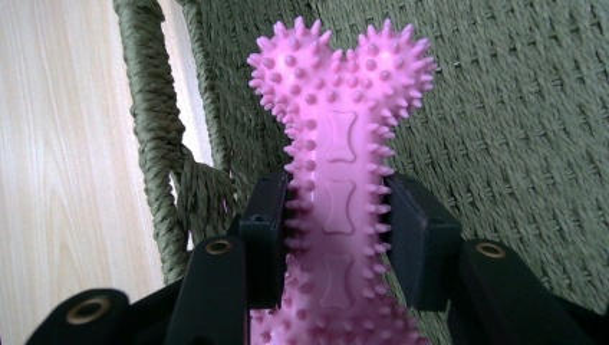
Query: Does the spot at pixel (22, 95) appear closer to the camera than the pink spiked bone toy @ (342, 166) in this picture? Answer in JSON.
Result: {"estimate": false}
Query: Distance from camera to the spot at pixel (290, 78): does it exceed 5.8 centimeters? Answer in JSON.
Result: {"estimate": true}
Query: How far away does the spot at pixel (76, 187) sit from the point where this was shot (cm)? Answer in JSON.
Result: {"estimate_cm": 24}
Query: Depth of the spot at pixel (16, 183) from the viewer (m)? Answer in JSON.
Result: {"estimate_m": 0.25}
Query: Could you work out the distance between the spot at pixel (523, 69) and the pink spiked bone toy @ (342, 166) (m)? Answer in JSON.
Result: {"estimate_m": 0.16}
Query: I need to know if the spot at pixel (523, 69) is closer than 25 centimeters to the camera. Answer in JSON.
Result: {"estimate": true}
